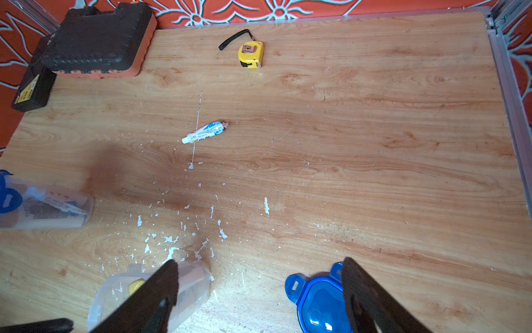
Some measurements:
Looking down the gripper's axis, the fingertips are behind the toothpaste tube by 0.30 metres.
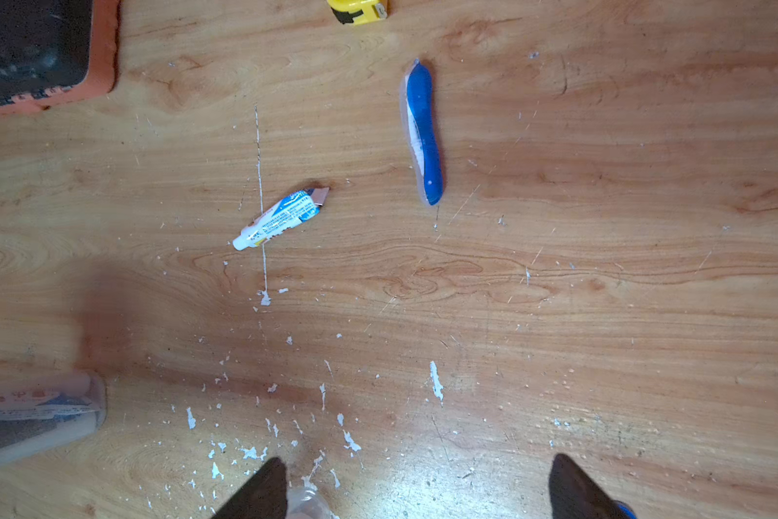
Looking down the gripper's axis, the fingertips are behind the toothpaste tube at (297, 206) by 0.22 metres.
